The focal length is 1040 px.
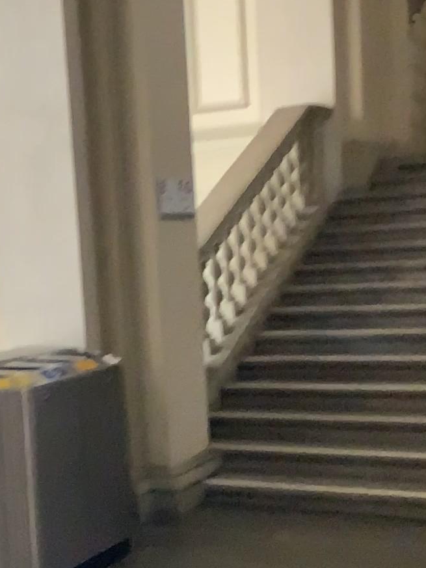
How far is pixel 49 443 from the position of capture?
15.1 ft

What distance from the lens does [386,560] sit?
4.75 m

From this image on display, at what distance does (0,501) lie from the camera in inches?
171

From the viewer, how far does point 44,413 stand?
4555mm
